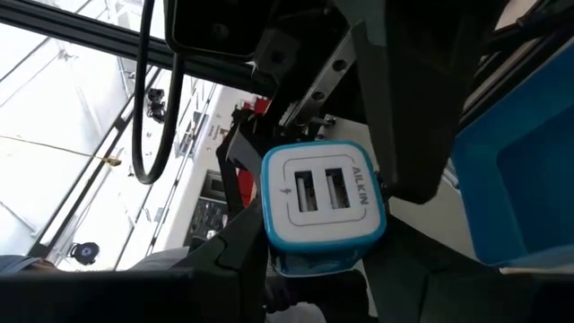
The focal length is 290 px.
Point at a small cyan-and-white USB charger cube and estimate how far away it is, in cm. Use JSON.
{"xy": [324, 207], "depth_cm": 7.6}
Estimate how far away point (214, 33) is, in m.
0.137
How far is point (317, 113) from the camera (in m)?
0.156
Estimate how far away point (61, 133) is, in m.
2.714
